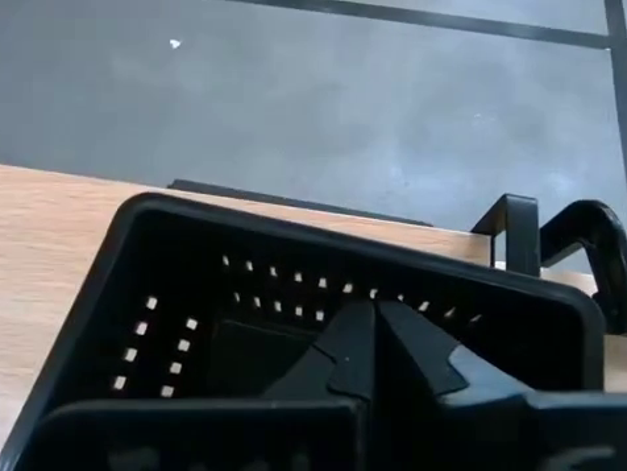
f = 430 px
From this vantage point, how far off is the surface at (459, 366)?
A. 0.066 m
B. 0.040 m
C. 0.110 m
A
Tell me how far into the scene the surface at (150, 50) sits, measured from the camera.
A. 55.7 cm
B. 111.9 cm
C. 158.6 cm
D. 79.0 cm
C
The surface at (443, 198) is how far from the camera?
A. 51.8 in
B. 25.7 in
A
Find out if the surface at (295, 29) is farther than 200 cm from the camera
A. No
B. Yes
A
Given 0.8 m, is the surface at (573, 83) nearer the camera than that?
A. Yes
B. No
B
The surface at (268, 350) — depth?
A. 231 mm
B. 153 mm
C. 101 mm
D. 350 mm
B
